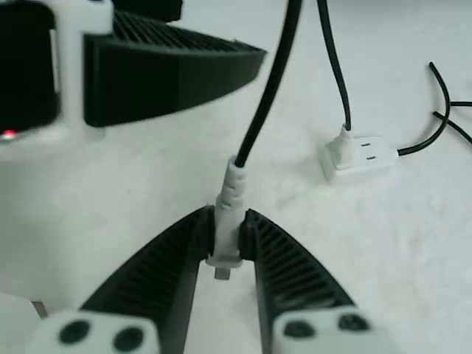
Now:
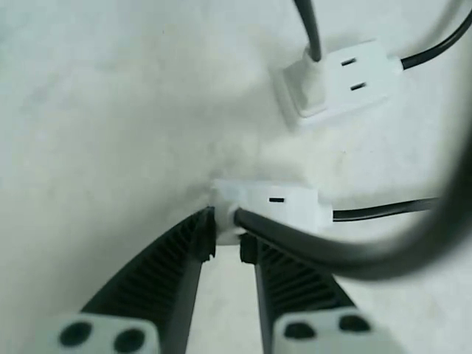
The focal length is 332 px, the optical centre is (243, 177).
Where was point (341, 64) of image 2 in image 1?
[361, 145]
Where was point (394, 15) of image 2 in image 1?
[392, 128]
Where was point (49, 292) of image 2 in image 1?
hidden
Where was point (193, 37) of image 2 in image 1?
[271, 129]
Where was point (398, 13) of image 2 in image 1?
[395, 128]
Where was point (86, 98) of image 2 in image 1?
[204, 154]
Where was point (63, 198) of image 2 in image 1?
[179, 208]
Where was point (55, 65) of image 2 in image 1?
[188, 135]
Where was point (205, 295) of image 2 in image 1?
hidden
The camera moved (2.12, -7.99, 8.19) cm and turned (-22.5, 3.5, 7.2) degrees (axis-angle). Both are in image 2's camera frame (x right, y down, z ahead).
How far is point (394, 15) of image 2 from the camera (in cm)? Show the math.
In image 1: (392, 128)
Lens distortion: small
With the camera's turn undone = (392, 128) rotated by (22.5, -3.5, -7.2) degrees = (373, -39)
Shift in y = -39 - 15 = -54 px
Pixels from centre = -39 - 177 = -216 px
Depth = (focal length * move down - pixels from centre * move ahead) / shift = (332 * (-7.99) - (-216) * 8.19) / (-54) = (-2652.68 - (-1769.04)) / (-54) = -883.64 / (-54) = 16.4 cm
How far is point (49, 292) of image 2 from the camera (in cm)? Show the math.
In image 1: hidden, so can't triangulate
Estimated depth ≈ 16.3 cm
